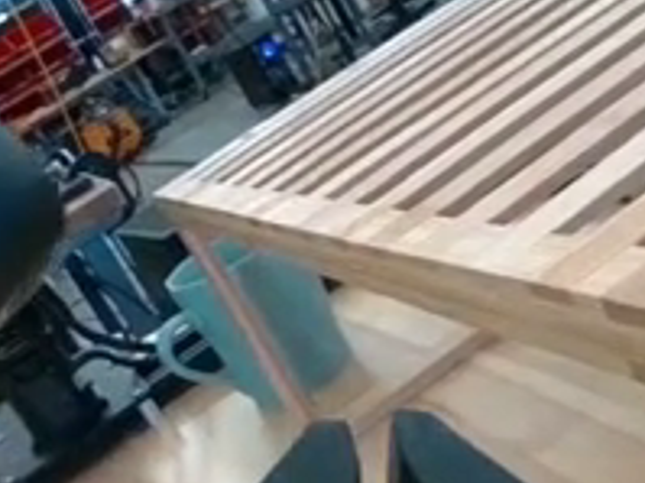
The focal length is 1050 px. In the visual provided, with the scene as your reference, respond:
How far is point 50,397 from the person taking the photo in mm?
733

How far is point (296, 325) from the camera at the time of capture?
2.051 ft

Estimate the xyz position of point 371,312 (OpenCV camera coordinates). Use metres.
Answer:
(0.032, 0.049, 0.712)

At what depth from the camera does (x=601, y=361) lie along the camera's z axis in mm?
200

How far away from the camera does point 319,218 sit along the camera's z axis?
1.071 ft

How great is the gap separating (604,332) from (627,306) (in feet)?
0.041

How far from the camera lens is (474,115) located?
1.101 ft

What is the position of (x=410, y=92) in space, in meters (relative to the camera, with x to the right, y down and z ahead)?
(0.034, -0.058, 0.418)

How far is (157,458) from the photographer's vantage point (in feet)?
2.207

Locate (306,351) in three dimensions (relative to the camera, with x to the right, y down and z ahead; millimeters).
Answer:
(-11, 67, 633)

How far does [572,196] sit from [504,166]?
4.5cm

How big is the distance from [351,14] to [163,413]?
15.011 ft

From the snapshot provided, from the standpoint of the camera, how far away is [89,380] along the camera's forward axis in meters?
0.753

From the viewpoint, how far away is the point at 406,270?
26.4 cm

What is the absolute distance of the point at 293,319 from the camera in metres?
0.623
